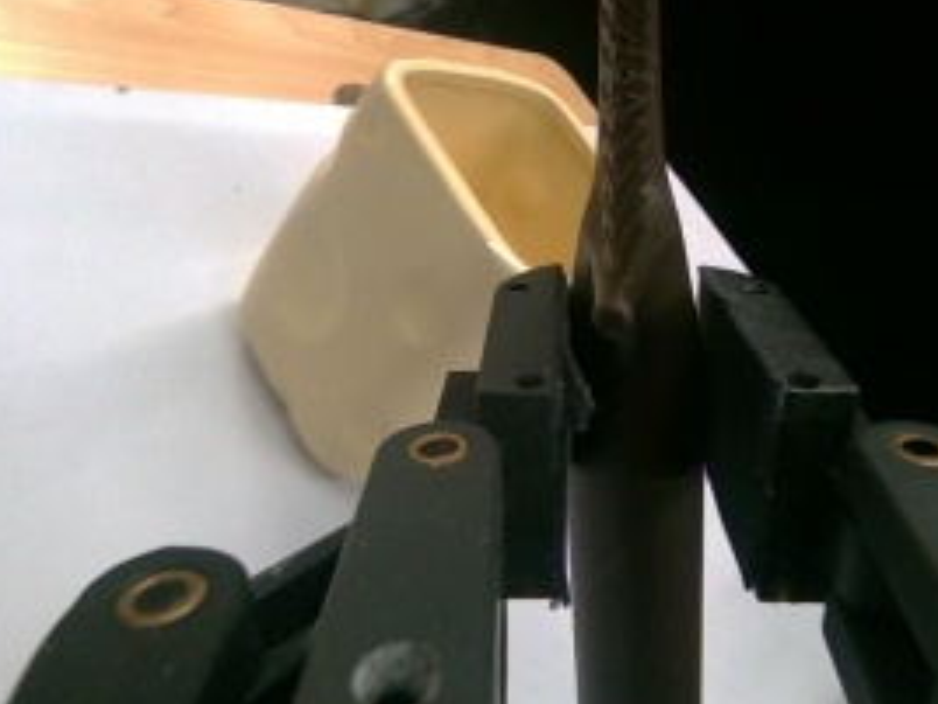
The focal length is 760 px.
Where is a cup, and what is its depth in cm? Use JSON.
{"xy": [435, 208], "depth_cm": 18.9}
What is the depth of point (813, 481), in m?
0.080
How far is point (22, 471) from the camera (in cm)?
19.3
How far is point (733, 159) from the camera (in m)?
1.254
